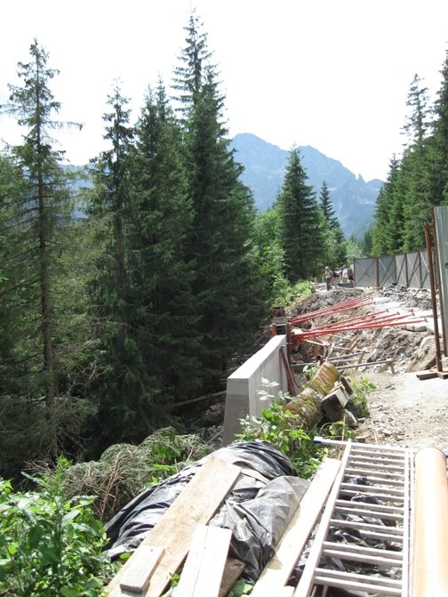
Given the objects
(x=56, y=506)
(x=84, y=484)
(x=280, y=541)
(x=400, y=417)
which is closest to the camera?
(x=56, y=506)

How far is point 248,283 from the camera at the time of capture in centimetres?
2069

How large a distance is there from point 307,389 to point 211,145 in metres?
16.8

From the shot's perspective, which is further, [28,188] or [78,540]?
[28,188]

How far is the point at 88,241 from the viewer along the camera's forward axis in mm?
12820

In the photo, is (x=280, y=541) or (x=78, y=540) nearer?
(x=78, y=540)

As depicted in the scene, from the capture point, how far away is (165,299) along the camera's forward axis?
18.2 metres

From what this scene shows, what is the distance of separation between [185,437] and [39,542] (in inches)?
129

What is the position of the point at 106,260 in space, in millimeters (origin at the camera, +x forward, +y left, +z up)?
(15500, 3992, 1296)

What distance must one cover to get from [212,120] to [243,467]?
19529 mm

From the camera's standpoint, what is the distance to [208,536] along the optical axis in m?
2.83

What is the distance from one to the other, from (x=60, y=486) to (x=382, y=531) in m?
2.34

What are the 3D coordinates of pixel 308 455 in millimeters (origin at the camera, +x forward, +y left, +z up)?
(5000, -928, -1720)

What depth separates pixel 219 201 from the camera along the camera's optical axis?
20406 millimetres

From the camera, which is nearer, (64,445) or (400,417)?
(400,417)

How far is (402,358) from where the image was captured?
10164 mm

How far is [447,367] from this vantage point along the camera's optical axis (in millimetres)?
7742

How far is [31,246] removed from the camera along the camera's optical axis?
12305mm

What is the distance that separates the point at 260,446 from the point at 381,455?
1179mm

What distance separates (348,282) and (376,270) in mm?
2960

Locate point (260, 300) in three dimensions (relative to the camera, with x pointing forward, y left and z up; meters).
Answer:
(21.38, -1.72, -0.08)

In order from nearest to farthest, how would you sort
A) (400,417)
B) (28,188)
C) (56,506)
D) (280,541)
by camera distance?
(56,506), (280,541), (400,417), (28,188)

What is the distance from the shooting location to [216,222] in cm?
2062
